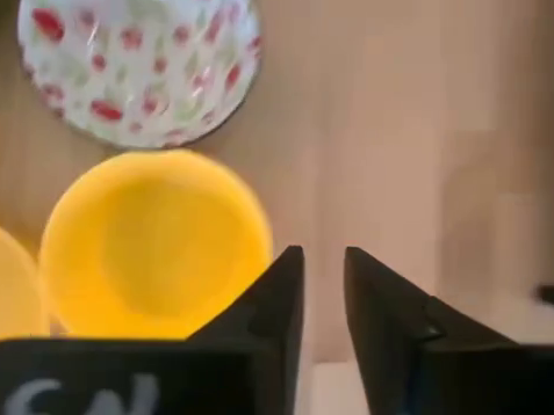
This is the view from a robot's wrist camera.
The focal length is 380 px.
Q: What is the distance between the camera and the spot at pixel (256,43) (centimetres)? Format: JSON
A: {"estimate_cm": 23.9}
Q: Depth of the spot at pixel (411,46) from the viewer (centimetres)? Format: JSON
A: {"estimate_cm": 27.9}
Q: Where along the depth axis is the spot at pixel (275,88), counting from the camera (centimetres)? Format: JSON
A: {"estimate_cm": 26.8}
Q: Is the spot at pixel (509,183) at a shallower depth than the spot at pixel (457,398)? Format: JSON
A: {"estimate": false}
